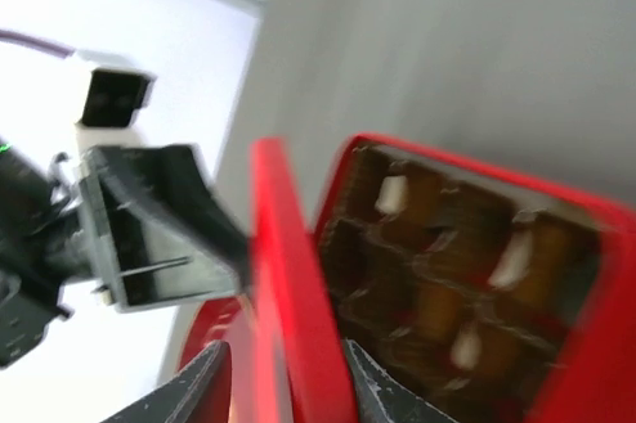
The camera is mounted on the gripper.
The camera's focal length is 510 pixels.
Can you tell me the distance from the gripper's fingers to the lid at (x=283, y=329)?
1.9 cm
